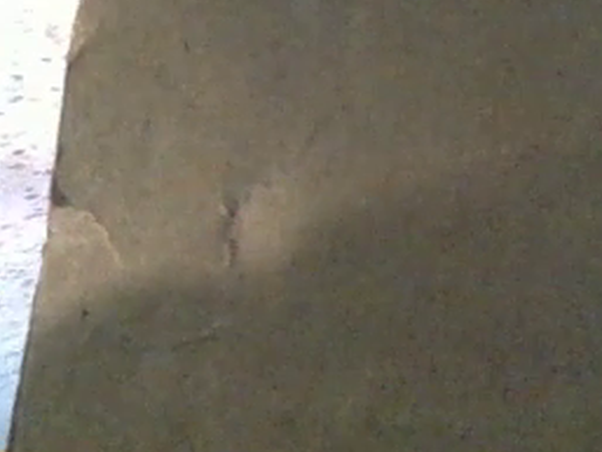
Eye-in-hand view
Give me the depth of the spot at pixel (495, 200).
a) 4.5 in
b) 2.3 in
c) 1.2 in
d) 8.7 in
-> b) 2.3 in
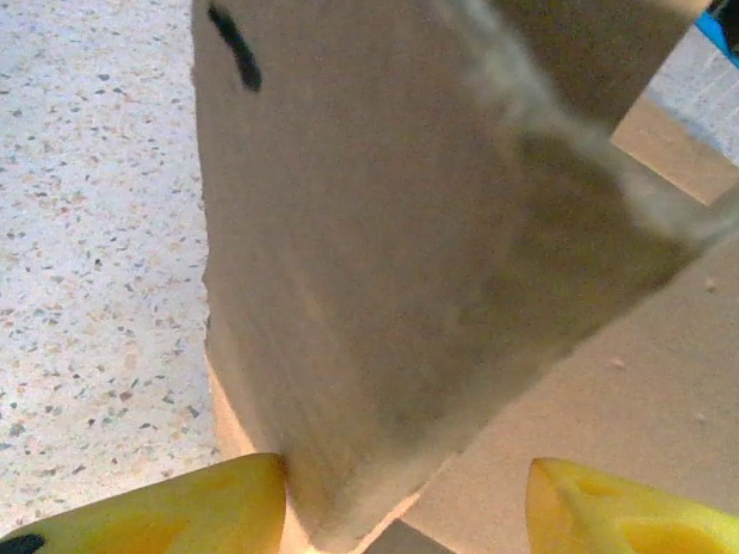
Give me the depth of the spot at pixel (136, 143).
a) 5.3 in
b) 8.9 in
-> b) 8.9 in
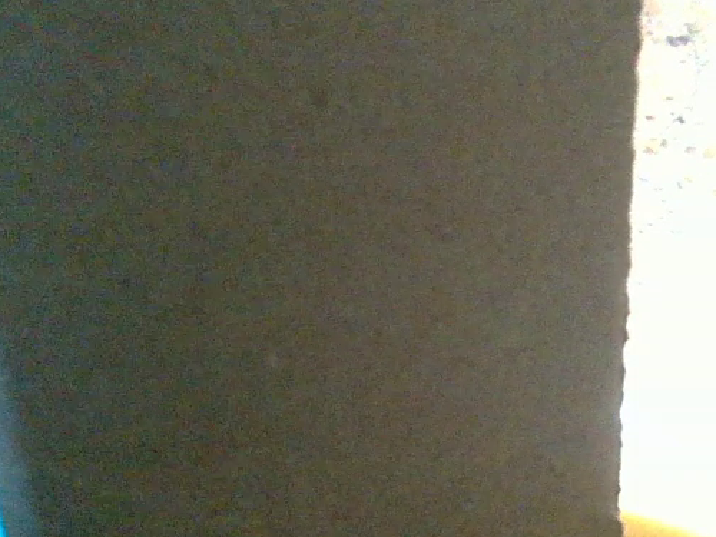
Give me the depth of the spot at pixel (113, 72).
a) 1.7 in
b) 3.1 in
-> a) 1.7 in
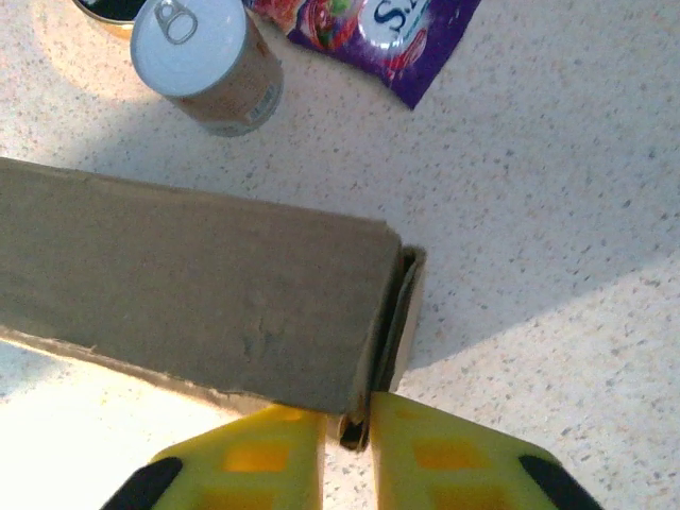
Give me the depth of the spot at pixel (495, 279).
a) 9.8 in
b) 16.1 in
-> a) 9.8 in
